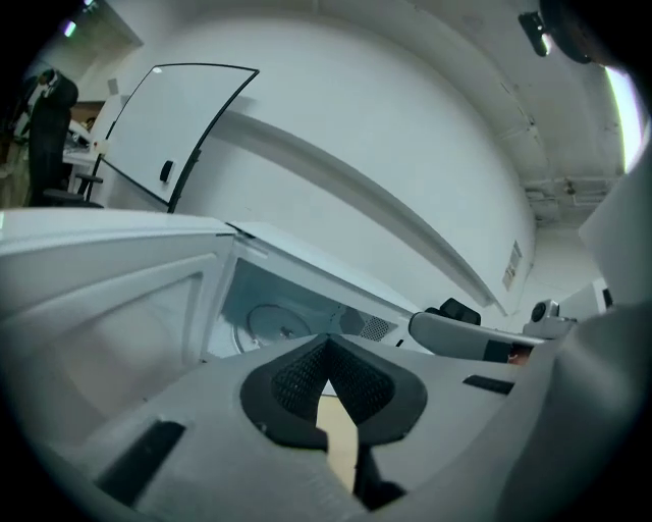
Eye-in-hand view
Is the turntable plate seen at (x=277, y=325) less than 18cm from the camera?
No.
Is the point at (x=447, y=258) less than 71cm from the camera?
No.
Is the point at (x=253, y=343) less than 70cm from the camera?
Yes.
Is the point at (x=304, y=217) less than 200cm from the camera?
Yes.
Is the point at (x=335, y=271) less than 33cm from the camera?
Yes.
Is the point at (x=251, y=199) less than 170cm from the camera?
Yes.
